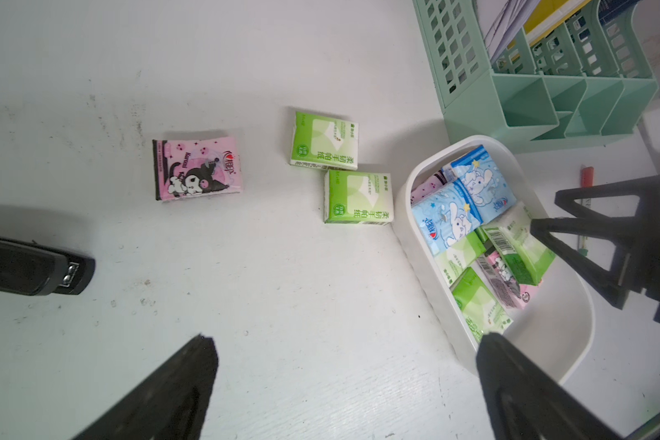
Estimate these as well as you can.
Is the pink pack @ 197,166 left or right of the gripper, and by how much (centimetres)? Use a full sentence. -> To line the gripper up with the pink pack @ 197,166, it needs to move 14.1 cm left.
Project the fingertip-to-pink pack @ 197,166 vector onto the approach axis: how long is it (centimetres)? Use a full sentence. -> Moving straight along its axis, the tool tip reaches the level of the pink pack @ 197,166 after 18.0 cm.
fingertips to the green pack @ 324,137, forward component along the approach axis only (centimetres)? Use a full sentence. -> The remaining forward travel before the fingers are even with the green pack @ 324,137 is 23.5 cm.
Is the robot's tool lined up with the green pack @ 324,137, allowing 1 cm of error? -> No.
